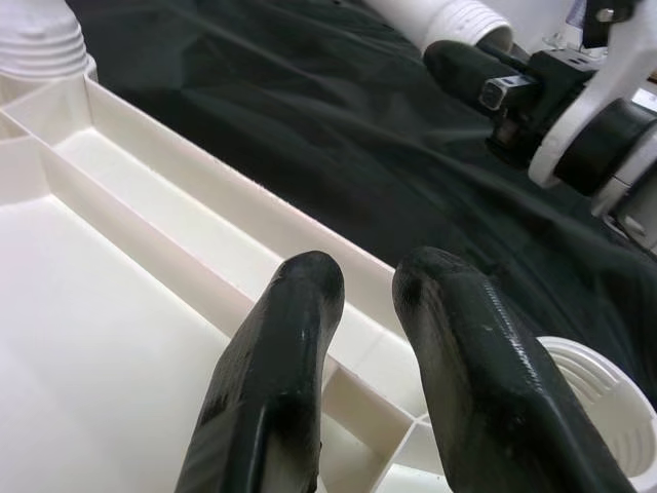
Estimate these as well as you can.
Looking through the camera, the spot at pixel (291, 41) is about 412 mm away.
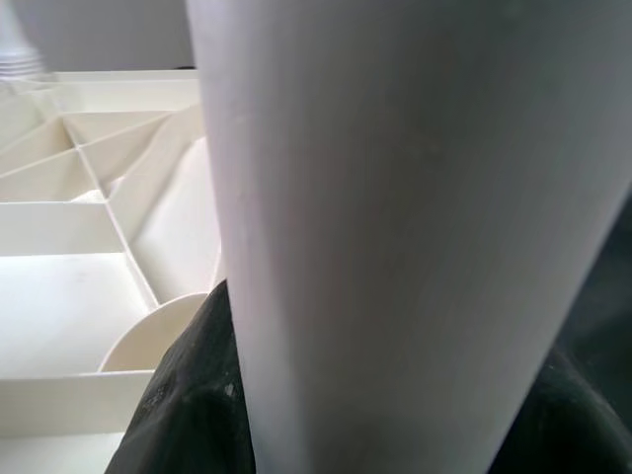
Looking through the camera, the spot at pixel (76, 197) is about 289 mm away.
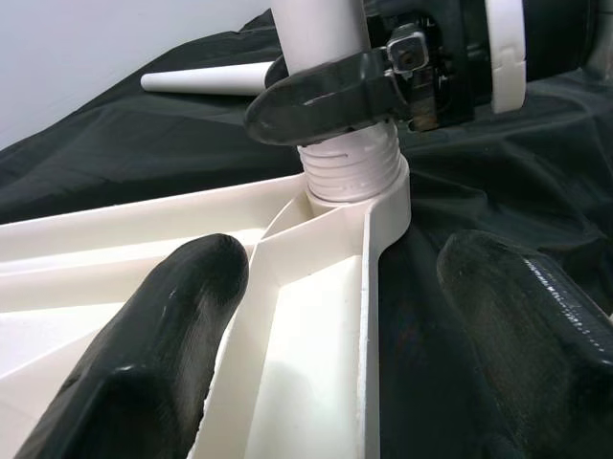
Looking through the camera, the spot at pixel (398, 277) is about 204 mm away.
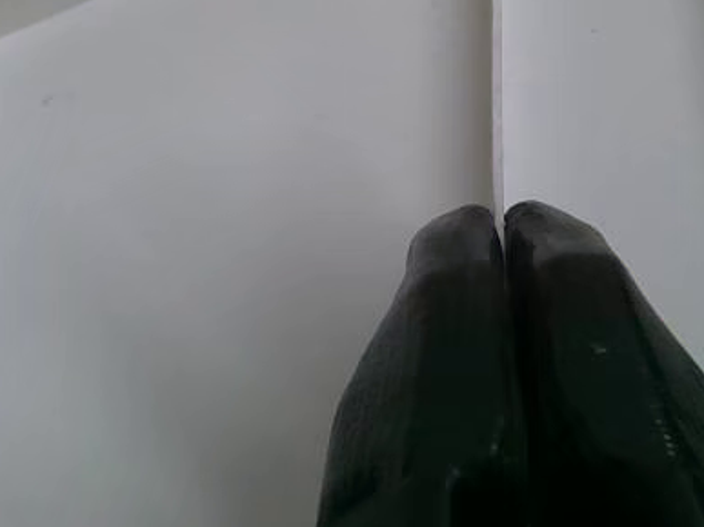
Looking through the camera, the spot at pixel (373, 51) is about 167 mm away.
